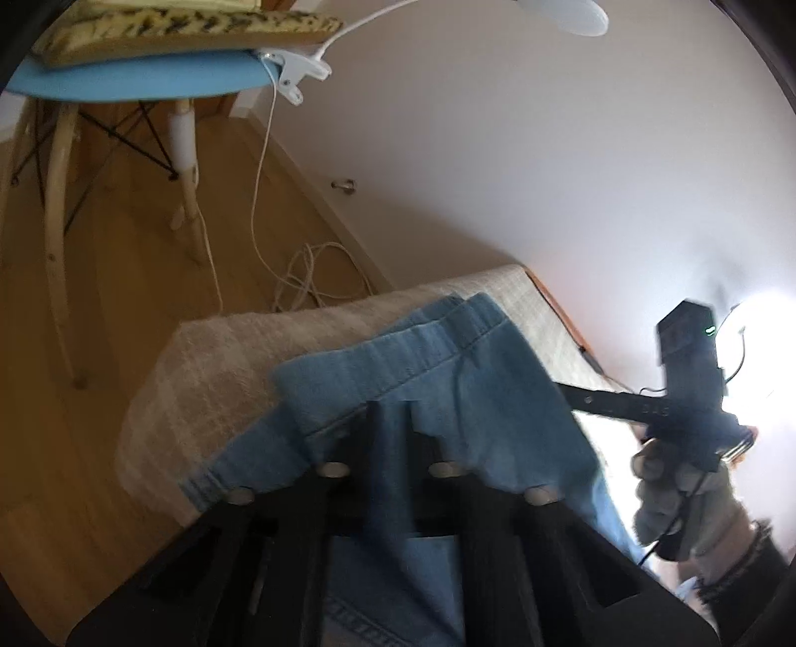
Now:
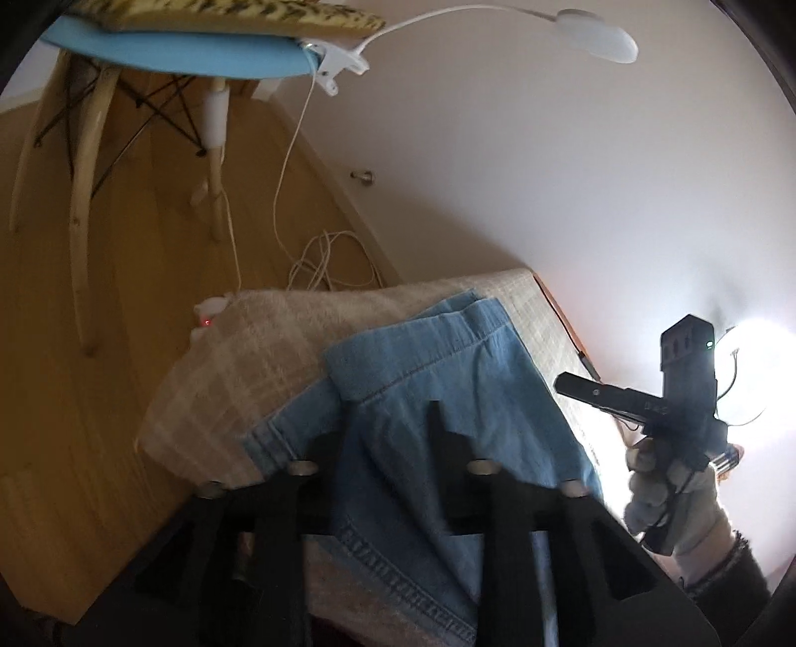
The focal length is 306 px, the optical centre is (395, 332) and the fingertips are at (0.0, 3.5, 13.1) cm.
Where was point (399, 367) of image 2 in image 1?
[359, 392]
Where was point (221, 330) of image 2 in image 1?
[164, 366]
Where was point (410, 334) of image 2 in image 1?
[372, 354]
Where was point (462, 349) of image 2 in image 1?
[440, 363]
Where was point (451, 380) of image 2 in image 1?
[426, 400]
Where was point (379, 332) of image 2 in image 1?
[334, 355]
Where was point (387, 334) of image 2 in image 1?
[344, 357]
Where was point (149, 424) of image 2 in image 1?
[120, 461]
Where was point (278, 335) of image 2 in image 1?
[220, 367]
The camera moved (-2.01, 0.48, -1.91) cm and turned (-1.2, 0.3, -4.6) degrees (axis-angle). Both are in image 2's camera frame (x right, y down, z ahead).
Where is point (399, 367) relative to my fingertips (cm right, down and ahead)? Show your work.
Match in image 1: (359, 392)
Lens distortion: small
Without the rotation = (359, 392) rotated by (1.2, -0.3, 4.6) degrees = (353, 382)
Disparity in x = 353 - 399 = -46 px
Pixels from centre = 353 - 395 = -42 px
Depth = (focal length * move right - pixels from centre * move ahead) / disparity = (306 * (-2.01) - (-42) * (-1.91)) / (-46) = (-615.06 - 80.22) / (-46) = -695.28 / (-46) = 15.1 cm
Right of the camera = (x - centre x) * depth / focal length = (399 - 395) * 15.1 / 306 = 0.2 cm
Down from the camera = (y - centre y) * depth / focal length = (367 - 332) * 15.1 / 306 = 1.7 cm
Offset = (right, down, depth) - fingertips = (0.2, 1.7, 15.1) - (0.0, 3.5, 13.1) = (0.2, -1.8, 2.0) cm
Between the fingers? no
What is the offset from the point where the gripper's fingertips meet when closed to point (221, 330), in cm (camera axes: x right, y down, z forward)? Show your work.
Match in image 1: (164, 366)
Lens distortion: too large to triangulate
Depth by eye ≈ 11.6 cm
Right of the camera ≈ -7.5 cm
Down from the camera ≈ -0.1 cm
Offset = (right, down, depth) - fingertips = (-7.5, -0.1, 11.6) - (0.0, 3.5, 13.1) = (-7.5, -3.6, -1.5) cm
Between the fingers? no
